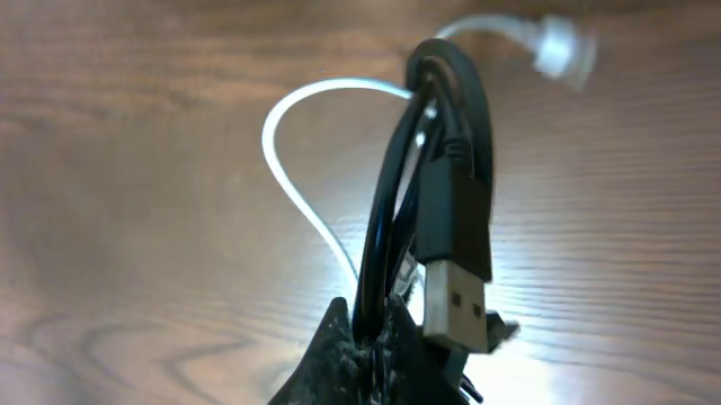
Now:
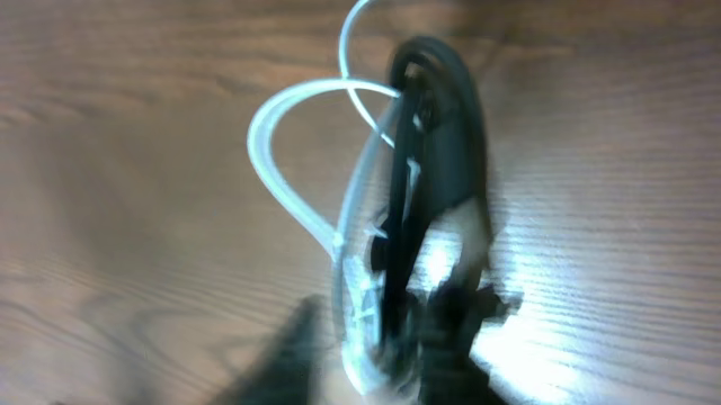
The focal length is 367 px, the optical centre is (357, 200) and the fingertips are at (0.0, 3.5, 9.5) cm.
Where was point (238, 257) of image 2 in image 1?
[192, 268]
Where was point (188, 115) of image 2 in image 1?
[141, 129]
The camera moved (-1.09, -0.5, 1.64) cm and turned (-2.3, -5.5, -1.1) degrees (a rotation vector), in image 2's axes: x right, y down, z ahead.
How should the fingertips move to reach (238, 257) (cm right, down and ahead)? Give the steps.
Match in image 1: (192, 268)
Lens distortion: small
Corrected for the turn = (192, 268) rotated by (2.3, 5.5, 1.1) degrees = (233, 248)
Shift in y = 248 − 257 = -9 px, too small to triangulate
Estimated depth ≈ 28.4 cm
Right of the camera = (x − centre x) × depth ÷ focal length = (238 − 357) × 28.4 ÷ 367 = -9.2 cm
Down from the camera = (y − centre y) × depth ÷ focal length = (257 − 200) × 28.4 ÷ 367 = 4.4 cm
From the fingertips = (right, down, depth) − fingertips = (-9.2, 4.4, 28.4) − (0.0, 3.5, 9.5) = (-9.2, 0.9, 18.9) cm
If I closed now, would that point be between the fingertips? no
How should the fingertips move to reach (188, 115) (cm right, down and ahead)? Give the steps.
Match in image 1: (141, 129)
Lens distortion: small
Corrected for the turn = (141, 129) rotated by (2.3, 5.5, 1.1) degrees = (186, 114)
Shift in x = 186 − 188 = -2 px, too small to triangulate
Estimated depth ≈ 26.9 cm
Right of the camera = (x − centre x) × depth ÷ focal length = (188 − 357) × 26.9 ÷ 367 = -12.4 cm
Down from the camera = (y − centre y) × depth ÷ focal length = (115 − 200) × 26.9 ÷ 367 = -6.2 cm
From the fingertips = (right, down, depth) − fingertips = (-12.4, -6.2, 26.9) − (0.0, 3.5, 9.5) = (-12.4, -9.7, 17.4) cm
If I closed now, would that point be between the fingertips? no
